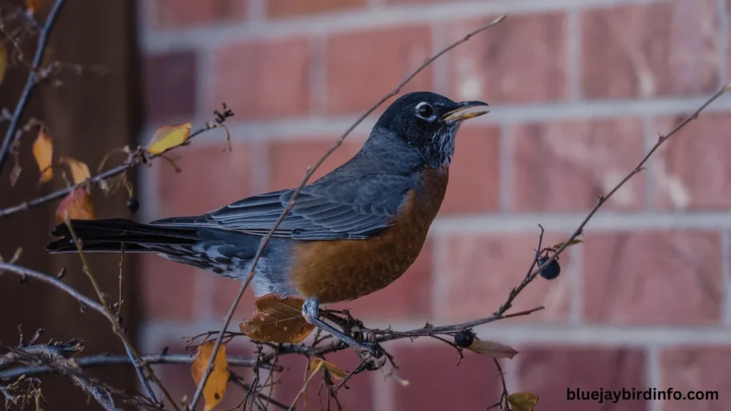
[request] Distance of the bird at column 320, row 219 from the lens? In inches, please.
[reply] 24.9 in
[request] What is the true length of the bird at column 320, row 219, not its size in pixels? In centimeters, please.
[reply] 25.8 cm
